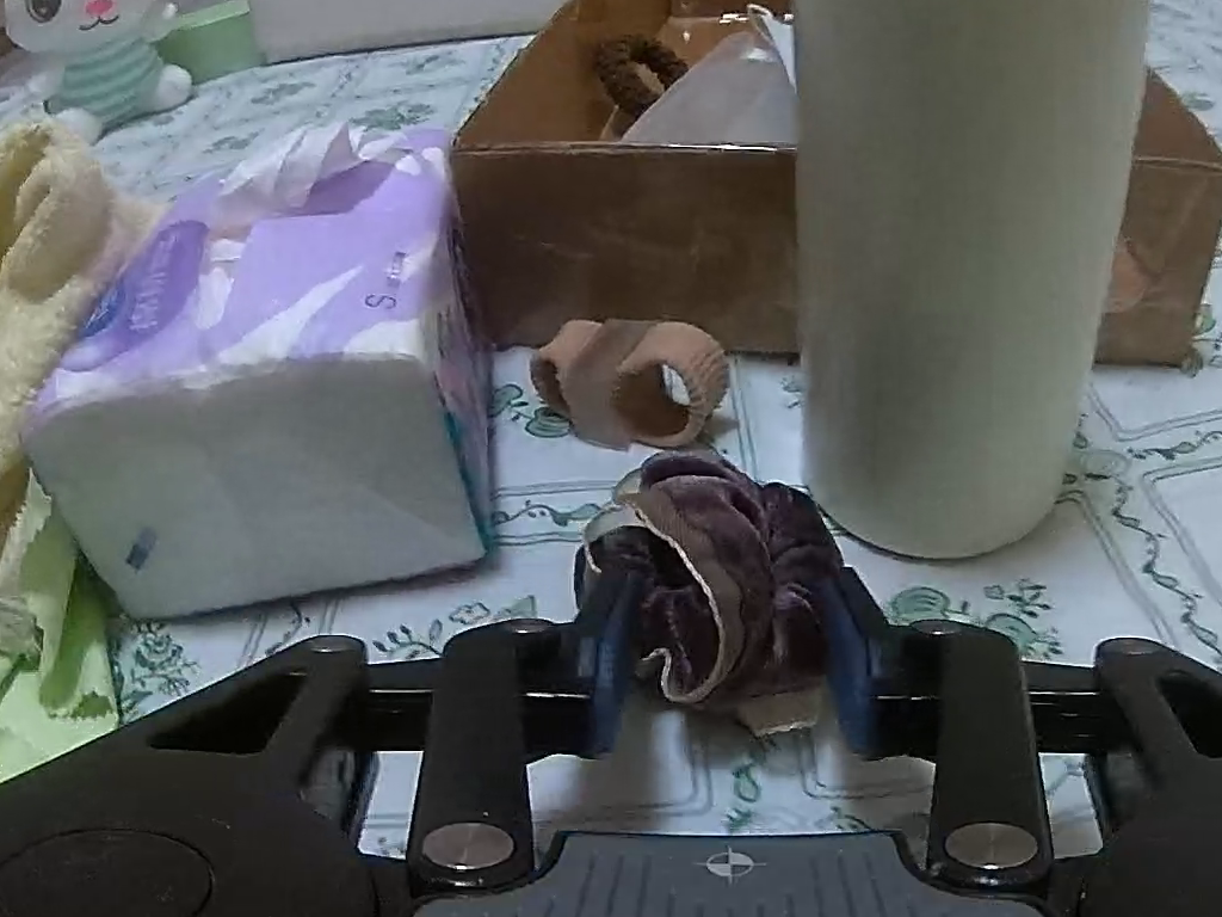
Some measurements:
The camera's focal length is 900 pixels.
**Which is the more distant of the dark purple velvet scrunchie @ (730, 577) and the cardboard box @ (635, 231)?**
the cardboard box

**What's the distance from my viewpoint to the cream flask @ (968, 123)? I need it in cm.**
13.9 centimetres

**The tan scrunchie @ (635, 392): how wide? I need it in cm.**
3.3 centimetres

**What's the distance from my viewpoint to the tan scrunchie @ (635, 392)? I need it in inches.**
8.7 inches

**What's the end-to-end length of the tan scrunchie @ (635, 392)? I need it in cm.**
5.2 centimetres

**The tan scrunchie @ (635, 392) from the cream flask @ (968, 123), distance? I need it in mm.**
113 millimetres

